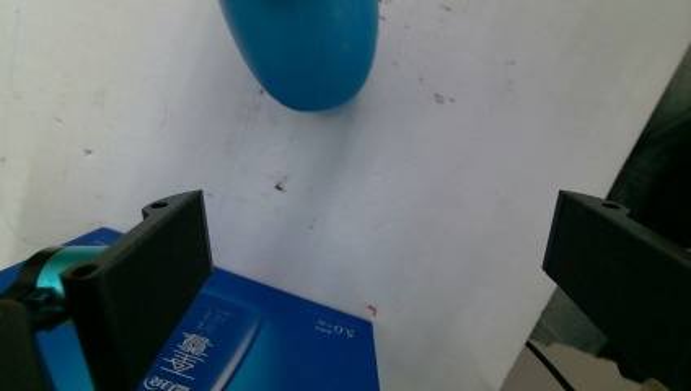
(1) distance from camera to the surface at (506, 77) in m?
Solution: 0.271 m
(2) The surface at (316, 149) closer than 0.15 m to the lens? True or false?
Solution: false
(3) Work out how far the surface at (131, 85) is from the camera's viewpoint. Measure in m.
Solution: 0.271 m
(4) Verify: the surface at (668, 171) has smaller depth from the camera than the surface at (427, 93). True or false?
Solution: false
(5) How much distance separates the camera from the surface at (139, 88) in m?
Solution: 0.272 m
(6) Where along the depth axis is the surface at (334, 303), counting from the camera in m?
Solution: 0.310 m
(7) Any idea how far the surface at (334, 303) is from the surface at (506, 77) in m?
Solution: 0.232 m
